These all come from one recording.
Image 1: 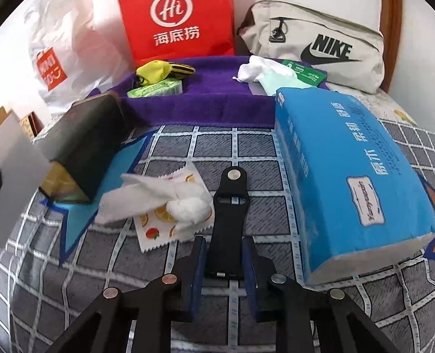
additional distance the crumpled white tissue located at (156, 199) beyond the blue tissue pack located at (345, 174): 2 inches
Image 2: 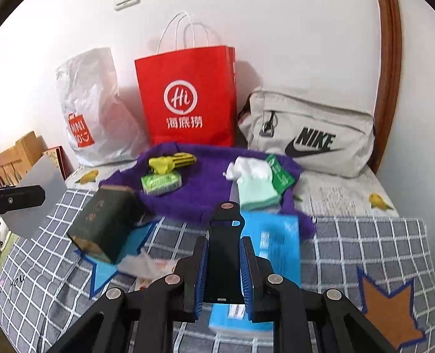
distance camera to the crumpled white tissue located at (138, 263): 9 inches
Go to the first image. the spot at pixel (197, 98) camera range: 8 inches
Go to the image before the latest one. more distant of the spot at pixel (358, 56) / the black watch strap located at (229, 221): the spot at pixel (358, 56)
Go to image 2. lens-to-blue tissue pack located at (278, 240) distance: 8 inches
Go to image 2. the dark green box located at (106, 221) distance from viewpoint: 10 inches
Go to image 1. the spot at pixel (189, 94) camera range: 8 inches
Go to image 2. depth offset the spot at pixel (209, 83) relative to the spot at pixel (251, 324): 10 inches
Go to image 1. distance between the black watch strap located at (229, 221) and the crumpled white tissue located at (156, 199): 2 inches
